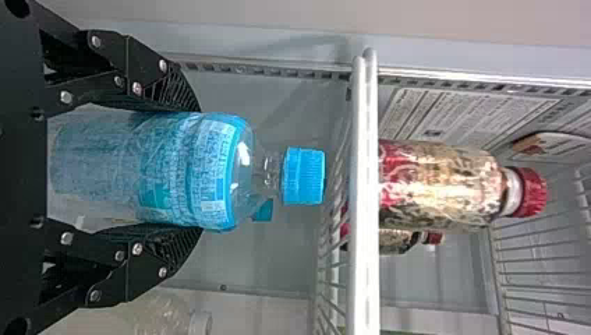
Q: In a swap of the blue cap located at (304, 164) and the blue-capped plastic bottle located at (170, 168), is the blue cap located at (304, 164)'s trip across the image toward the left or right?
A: left
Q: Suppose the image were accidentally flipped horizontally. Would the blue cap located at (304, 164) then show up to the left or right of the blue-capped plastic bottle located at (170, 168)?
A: left
